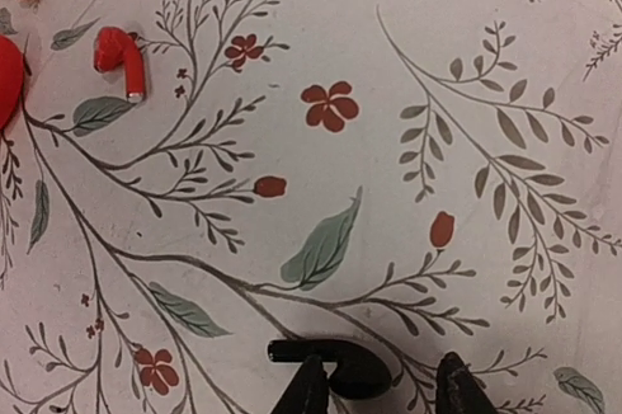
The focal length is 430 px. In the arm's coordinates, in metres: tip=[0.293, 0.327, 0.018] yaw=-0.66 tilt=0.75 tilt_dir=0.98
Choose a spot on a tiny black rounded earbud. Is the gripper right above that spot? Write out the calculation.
Tiny black rounded earbud: at (361, 377)
Where the gripper would land: (383, 363)
Gap right in the image ≈ -0.006 m
Gap up in the image ≈ -0.004 m
Image right, in the arm's axes = (cos(yaw), sin(yaw)) = (cos(-0.66), sin(-0.66)) = (0.790, -0.613)
Image up, in the arm's axes = (-sin(yaw), cos(yaw)) = (0.613, 0.790)
Move = gap right × image right + gap up × image up = -0.006 × (0.790, -0.613) + (-0.004) × (0.613, 0.790) = (-0.007, 0.001) m
New position = tip + move = (0.293, 0.327) + (-0.007, 0.001) = (0.286, 0.328) m
Length of the move = √((-0.007)² + 0.001²) = 0.007 m
Lined up (within 0.02 m)? 0.007 < 0.02, so yes
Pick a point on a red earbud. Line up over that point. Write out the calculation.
Red earbud: at (114, 47)
Where the gripper would land: (383, 363)
Gap right in the image ≈ -0.088 m
Gap up in the image ≈ 0.096 m
Image right, in the arm's axes = (cos(yaw), sin(yaw)) = (cos(-0.66), sin(-0.66)) = (0.790, -0.613)
Image up, in the arm's axes = (-sin(yaw), cos(yaw)) = (0.613, 0.790)
Move = gap right × image right + gap up × image up = -0.088 × (0.790, -0.613) + 0.096 × (0.613, 0.790) = (-0.011, 0.130) m
New position = tip + move = (0.293, 0.327) + (-0.011, 0.130) = (0.282, 0.457) m
Length of the move = √((-0.011)² + 0.130²) = 0.130 m
Lined up before the move (within 0.02 m)? 0.130 ≥ 0.02, so no
